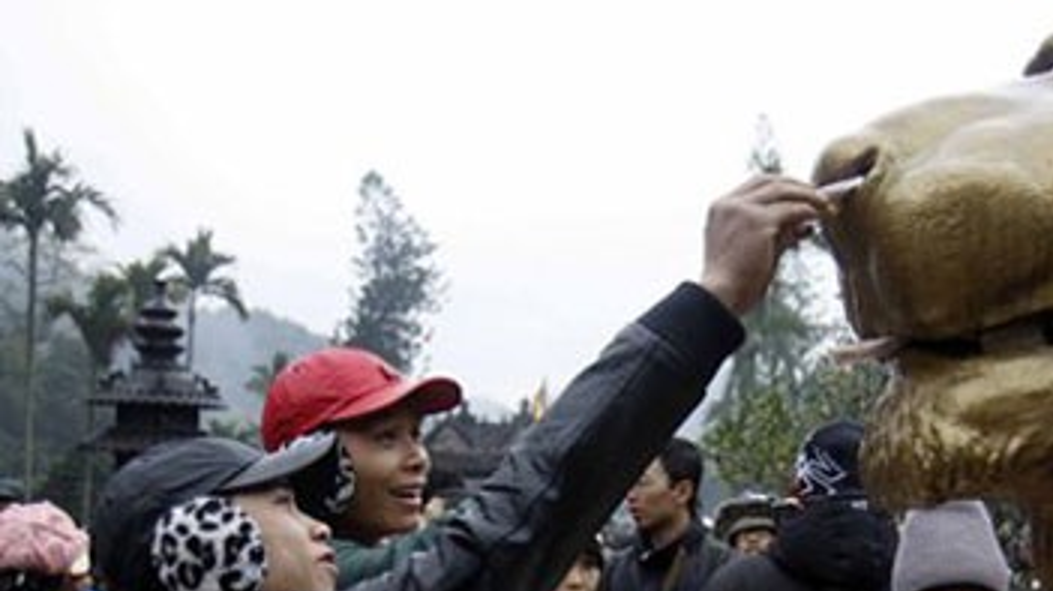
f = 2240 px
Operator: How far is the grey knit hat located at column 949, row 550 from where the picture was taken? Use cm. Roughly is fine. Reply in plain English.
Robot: The camera is separated from the grey knit hat located at column 949, row 550 by 385 cm.
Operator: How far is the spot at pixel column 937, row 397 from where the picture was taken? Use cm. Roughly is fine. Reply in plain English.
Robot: The camera is separated from the spot at pixel column 937, row 397 by 256 cm.
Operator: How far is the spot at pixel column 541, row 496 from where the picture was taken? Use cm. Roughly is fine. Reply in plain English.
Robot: The camera is separated from the spot at pixel column 541, row 496 by 287 cm.
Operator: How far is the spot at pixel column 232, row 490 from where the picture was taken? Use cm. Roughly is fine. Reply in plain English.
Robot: The camera is separated from the spot at pixel column 232, row 490 by 316 cm.
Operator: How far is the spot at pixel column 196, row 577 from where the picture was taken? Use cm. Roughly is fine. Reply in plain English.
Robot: The camera is separated from the spot at pixel column 196, row 577 by 307 cm.
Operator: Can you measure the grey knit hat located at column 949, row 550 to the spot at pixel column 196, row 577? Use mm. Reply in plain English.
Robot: The distance from the grey knit hat located at column 949, row 550 to the spot at pixel column 196, row 577 is 1358 mm.
